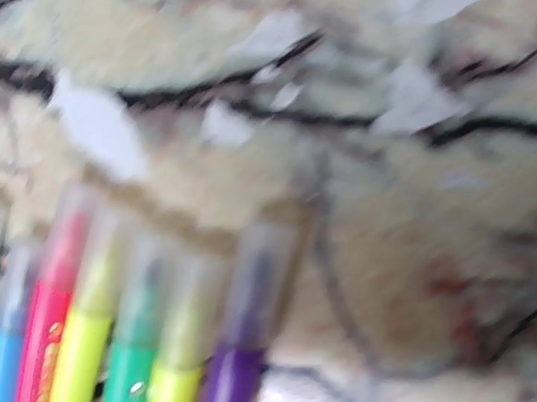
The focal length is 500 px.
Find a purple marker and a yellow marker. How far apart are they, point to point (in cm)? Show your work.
Purple marker: at (269, 245), depth: about 14.5 cm
Yellow marker: at (90, 316), depth: about 15.0 cm
Offset in the image plane: about 6.2 cm
Depth offset = 15.0 - 14.5 = 0.5 cm
Total distance = sqrt(offset in the image plane^2 + depth offset^2) = sqrt(6.2^2 + 0.5^2) = 6.2 cm
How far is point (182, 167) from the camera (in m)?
0.150
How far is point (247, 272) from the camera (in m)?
0.147
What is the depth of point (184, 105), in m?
0.149
